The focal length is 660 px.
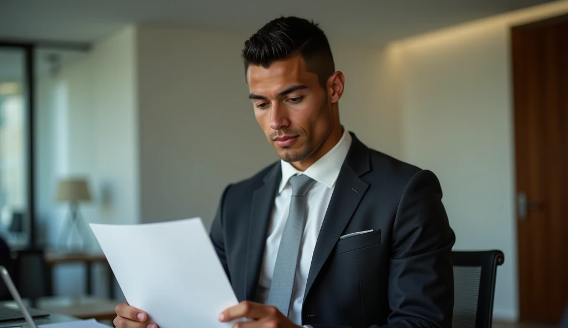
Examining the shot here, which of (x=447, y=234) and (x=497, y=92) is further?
(x=497, y=92)

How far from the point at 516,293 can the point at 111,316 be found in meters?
4.62

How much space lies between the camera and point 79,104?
24.8ft

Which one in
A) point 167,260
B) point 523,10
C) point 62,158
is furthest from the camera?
point 62,158

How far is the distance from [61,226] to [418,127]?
14.0ft

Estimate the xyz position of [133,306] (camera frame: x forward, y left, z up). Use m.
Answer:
(1.49, 0.34, -0.32)

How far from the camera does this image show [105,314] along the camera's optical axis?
7.92ft

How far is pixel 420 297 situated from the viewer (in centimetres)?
151

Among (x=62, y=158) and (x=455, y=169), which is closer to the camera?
(x=455, y=169)

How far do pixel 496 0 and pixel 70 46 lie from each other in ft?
14.3

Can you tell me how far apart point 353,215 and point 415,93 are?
19.1ft

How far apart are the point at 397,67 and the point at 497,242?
2.39m

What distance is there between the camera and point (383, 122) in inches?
295

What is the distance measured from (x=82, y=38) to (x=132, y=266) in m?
5.87

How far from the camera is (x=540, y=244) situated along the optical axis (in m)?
5.91

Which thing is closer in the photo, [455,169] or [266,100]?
[266,100]

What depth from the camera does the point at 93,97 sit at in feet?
23.5

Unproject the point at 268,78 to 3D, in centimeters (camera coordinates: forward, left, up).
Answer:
(174, 4, 22)

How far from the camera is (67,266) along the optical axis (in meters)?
7.77

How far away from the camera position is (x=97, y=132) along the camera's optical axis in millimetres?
7043

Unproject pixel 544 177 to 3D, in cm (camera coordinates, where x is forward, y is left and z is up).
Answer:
(589, -232, -12)

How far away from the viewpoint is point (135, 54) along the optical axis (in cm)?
608

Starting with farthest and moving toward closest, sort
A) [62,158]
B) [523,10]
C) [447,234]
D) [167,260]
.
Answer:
[62,158], [523,10], [447,234], [167,260]
